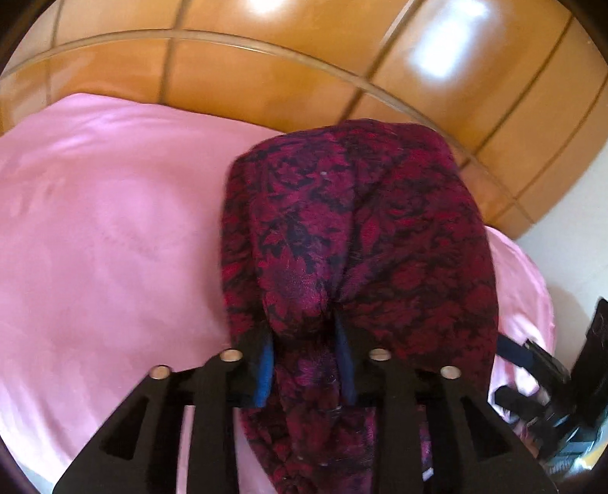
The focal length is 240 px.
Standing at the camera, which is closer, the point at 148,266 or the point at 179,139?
the point at 148,266

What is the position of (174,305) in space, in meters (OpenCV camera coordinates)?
(-0.095, 0.042, 0.152)

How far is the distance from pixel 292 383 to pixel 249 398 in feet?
0.134

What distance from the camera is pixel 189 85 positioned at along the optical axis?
0.343m

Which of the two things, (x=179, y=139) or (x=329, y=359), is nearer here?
(x=329, y=359)

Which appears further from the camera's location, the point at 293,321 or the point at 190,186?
the point at 190,186

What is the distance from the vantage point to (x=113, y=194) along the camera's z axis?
0.178 metres

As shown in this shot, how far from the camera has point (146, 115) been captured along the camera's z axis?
0.935ft

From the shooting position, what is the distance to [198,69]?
32.1cm

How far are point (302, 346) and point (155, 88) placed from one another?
522mm

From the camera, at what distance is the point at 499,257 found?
54.6 centimetres

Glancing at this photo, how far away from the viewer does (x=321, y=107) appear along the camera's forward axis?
1.392 ft

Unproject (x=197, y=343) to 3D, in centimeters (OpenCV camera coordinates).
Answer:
(-7.4, 6.7, 14.3)

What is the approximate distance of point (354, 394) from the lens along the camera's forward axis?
0.065m

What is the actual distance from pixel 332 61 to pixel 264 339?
465 mm

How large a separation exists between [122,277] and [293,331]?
0.141 m

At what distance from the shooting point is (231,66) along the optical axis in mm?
332

